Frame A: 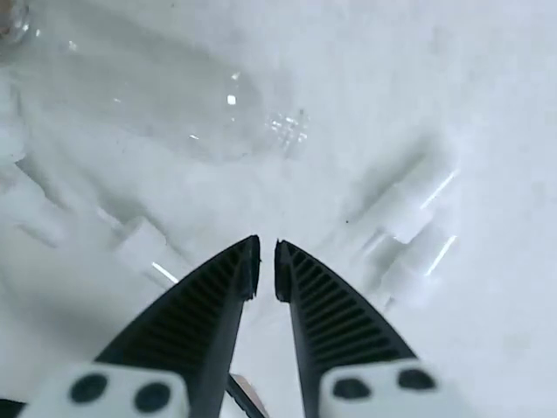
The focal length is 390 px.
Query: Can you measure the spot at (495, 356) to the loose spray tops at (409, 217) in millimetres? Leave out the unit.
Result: 119
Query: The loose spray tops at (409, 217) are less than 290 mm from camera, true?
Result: Yes.
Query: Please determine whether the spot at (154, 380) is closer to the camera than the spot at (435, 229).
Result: Yes.
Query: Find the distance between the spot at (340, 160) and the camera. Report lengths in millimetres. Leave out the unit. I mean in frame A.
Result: 174
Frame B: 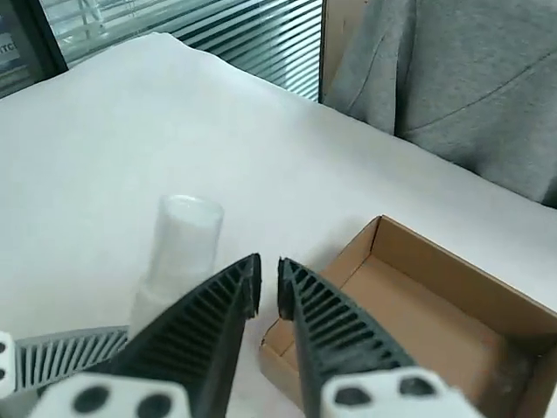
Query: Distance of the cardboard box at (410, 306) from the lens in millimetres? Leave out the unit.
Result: 379
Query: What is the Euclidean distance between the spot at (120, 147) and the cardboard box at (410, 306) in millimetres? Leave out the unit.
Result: 416
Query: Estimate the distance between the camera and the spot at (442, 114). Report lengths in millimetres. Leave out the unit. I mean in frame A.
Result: 161
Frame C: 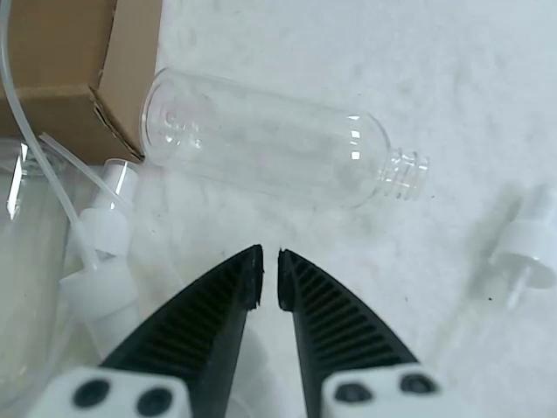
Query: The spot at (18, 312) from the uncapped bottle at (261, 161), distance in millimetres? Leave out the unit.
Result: 119
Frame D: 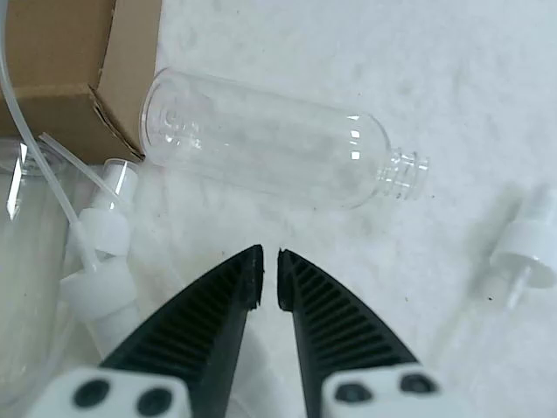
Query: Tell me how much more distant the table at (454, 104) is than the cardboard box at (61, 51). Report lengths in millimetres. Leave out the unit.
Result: 37
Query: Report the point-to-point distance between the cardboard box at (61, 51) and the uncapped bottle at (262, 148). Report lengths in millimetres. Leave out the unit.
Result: 89
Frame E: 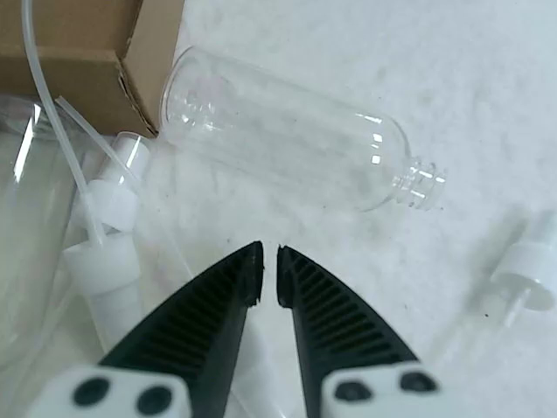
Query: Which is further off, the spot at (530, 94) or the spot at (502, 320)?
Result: spot at (530, 94)
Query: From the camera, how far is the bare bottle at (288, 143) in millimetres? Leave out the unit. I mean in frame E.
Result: 186
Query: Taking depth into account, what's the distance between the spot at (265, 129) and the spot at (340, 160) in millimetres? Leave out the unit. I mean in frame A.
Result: 35
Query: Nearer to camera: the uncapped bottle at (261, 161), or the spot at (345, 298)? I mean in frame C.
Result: spot at (345, 298)
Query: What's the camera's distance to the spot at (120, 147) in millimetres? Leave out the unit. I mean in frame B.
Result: 538
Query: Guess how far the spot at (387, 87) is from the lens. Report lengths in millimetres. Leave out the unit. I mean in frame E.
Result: 199
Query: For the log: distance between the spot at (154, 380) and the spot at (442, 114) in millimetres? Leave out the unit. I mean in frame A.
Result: 144
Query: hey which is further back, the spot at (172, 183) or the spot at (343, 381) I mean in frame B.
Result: spot at (172, 183)
